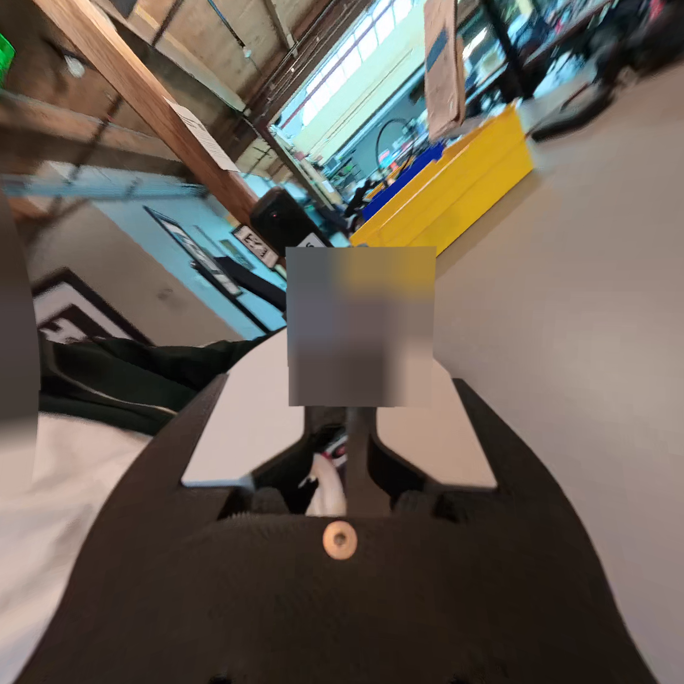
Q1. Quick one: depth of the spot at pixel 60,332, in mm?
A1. around 676 millimetres

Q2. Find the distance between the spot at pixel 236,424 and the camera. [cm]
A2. around 7.7 centimetres

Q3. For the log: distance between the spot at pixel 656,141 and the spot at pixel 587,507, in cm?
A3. around 39.1 centimetres

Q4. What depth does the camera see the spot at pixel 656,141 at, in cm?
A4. around 29.6 centimetres

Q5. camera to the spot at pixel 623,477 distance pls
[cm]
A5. around 12.7 centimetres

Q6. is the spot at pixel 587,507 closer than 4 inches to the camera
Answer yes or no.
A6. no

